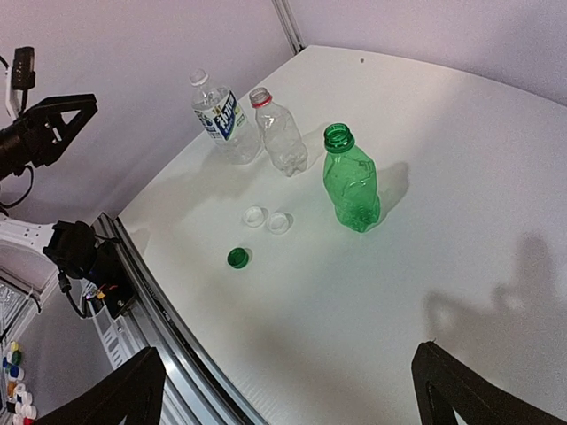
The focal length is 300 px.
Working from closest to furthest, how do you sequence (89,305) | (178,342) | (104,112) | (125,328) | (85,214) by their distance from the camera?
(178,342) → (125,328) → (89,305) → (104,112) → (85,214)

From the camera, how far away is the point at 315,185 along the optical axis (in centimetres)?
47.3

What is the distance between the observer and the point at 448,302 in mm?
303

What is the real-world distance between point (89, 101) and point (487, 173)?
1.748 feet

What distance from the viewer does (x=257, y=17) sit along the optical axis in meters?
0.718

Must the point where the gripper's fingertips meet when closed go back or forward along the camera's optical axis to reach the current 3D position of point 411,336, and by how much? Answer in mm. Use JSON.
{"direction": "forward", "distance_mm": 205}

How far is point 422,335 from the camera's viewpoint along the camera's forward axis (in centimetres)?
29.4

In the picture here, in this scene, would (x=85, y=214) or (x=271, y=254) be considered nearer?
(x=271, y=254)

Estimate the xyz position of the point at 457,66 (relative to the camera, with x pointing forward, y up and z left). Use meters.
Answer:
(0.527, 0.312, -0.372)

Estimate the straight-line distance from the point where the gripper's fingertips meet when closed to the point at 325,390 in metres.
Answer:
0.255

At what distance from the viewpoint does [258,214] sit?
1.554ft

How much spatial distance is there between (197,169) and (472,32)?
63.3 cm

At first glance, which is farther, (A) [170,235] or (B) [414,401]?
(A) [170,235]

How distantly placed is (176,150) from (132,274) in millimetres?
371

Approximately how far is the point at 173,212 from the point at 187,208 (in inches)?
1.33

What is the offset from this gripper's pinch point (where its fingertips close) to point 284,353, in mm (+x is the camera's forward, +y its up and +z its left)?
(244, -119, 1)

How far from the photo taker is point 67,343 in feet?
1.516

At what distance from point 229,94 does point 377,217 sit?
0.307 m

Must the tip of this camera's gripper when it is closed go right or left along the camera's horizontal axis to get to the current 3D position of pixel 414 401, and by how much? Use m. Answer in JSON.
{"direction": "right", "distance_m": 0.135}

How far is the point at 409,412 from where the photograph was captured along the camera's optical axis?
0.821 feet

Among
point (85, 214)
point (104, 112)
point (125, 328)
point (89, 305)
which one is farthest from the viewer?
point (85, 214)

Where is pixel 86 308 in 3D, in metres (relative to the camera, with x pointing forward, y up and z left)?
(0.496, -0.195, 0.399)

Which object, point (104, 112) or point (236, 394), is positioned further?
point (104, 112)

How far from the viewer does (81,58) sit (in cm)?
47.7

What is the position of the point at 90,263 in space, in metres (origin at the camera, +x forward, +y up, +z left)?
(0.448, -0.091, 0.339)

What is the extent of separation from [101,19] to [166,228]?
0.471 m

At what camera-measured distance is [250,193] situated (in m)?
0.514
